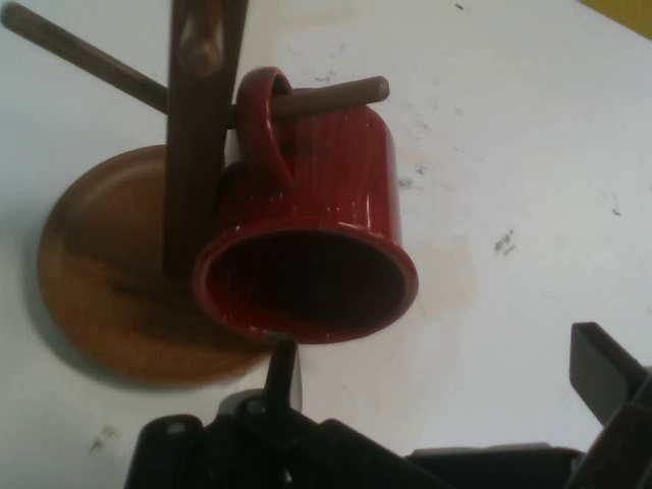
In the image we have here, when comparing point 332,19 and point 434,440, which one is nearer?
point 434,440

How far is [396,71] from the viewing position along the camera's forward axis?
0.48 metres

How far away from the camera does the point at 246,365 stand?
0.33 m

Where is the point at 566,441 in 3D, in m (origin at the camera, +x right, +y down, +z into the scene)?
(0.141, 0.116, 0.364)

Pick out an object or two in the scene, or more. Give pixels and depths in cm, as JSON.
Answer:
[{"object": "upright post", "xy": [195, 153], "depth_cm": 25.2}]

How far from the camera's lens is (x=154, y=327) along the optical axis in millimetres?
328

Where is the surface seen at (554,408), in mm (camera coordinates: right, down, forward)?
(137, 99, 375)

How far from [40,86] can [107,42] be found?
0.06m

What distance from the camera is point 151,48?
440 millimetres

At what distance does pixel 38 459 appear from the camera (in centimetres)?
29.8

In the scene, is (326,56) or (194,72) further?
(326,56)

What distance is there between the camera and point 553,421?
0.37 meters

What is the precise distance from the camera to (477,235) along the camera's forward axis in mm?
425

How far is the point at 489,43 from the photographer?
20.73 inches

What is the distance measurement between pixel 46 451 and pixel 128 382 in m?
0.05

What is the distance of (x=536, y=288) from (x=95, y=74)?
1.005 feet

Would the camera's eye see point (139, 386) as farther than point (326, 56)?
No

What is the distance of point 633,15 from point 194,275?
1.749ft
